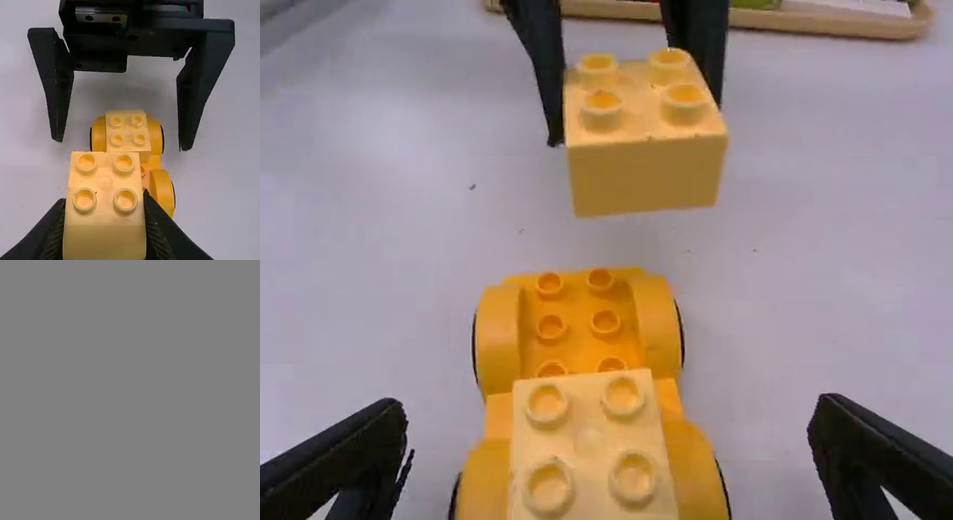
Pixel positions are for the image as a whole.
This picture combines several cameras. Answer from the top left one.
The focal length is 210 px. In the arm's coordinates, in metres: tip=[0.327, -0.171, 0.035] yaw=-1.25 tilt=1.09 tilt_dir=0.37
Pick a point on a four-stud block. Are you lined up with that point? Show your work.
Four-stud block: at (104, 200)
Where the gripper would land if it went straight down: (105, 208)
Error right in the image ~ 0.000 m
Error up in the image ~ 0.001 m
Image right, in the arm's axes = (cos(yaw), sin(yaw)) = (cos(-1.25), sin(-1.25)) = (0.315, -0.949)
Image up, in the arm's axes = (-sin(yaw), cos(yaw)) = (0.949, 0.315)
Move = error right * image right + error up * image up = 0.000 * (0.315, -0.949) + 0.001 * (0.949, 0.315) = (0.001, 0.000) m
New position = tip + move = (0.327, -0.171) + (0.001, 0.000) = (0.328, -0.171) m
Length of the move = sqrt(0.001**2 + 0.000**2) = 0.001 m
Lined up (within 0.02 m)? 0.001 < 0.02, so yes
